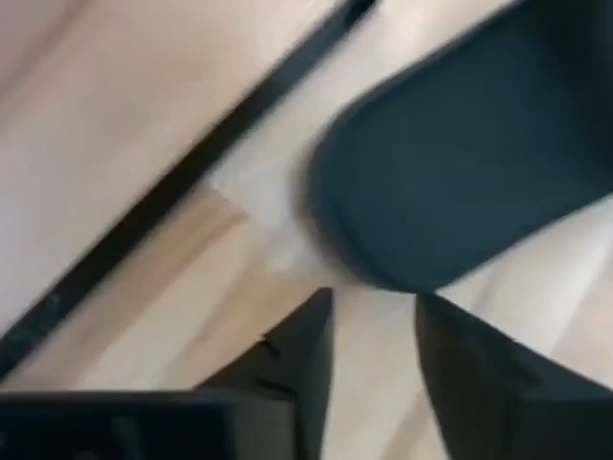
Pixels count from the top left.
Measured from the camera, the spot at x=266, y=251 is 6.7 inches away.
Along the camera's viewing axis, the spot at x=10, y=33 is 6.1 inches out.
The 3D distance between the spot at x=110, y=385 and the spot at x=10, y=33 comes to 5.1 inches.
